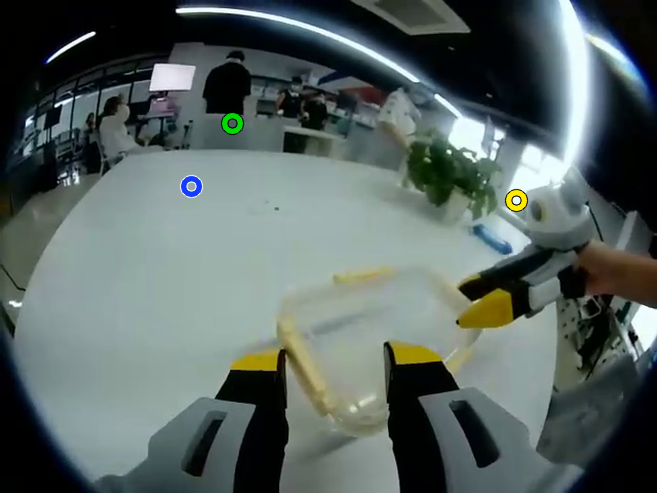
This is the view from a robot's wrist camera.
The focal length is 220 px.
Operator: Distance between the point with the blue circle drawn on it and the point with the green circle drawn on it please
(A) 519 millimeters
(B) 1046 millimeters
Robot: A
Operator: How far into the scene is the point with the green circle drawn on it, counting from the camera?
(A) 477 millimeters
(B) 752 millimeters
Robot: B
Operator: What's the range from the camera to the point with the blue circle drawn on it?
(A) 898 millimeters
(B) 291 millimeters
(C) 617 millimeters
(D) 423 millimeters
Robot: D
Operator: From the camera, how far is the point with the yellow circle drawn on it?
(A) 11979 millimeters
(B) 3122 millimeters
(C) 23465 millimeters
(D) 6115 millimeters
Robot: B
